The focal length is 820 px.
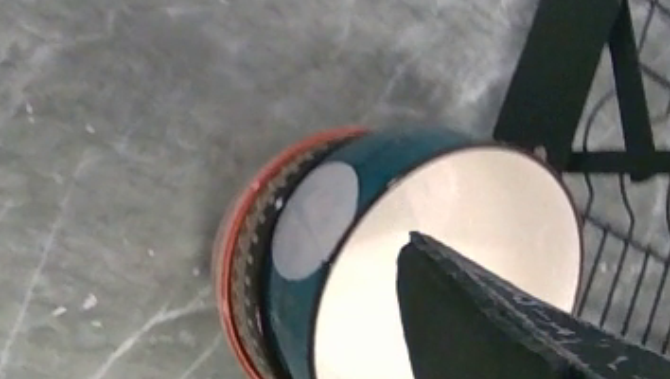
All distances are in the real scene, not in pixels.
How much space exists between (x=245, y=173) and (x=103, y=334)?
0.09 m

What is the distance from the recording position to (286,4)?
1.231 ft

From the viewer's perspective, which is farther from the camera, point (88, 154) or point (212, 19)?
point (212, 19)

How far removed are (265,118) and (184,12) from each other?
6.1 centimetres

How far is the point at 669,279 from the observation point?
528mm

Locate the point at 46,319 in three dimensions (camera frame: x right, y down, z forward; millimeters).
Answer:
(-118, 53, 322)

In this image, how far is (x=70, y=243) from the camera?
1.068 ft

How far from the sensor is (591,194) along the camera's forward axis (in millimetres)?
485

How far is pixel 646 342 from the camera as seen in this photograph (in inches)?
20.40

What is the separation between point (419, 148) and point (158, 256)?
0.14 m

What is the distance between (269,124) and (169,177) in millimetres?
54

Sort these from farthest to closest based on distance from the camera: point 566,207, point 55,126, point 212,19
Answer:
point 212,19, point 55,126, point 566,207

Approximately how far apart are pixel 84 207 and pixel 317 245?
121 millimetres

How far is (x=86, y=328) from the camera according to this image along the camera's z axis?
13.04 inches

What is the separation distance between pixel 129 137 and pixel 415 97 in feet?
0.50

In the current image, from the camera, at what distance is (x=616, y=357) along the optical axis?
3.78 inches

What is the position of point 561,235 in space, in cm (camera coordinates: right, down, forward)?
(7.6, 1.6, 30.0)

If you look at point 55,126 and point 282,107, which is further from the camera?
point 282,107

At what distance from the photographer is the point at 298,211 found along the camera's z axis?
273mm

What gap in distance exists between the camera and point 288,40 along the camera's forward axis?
1.237ft

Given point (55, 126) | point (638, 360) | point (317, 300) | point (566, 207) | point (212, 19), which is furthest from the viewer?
point (212, 19)

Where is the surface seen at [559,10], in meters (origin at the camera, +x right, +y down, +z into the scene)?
(0.106, -0.087, 0.417)

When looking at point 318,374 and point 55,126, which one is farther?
point 55,126
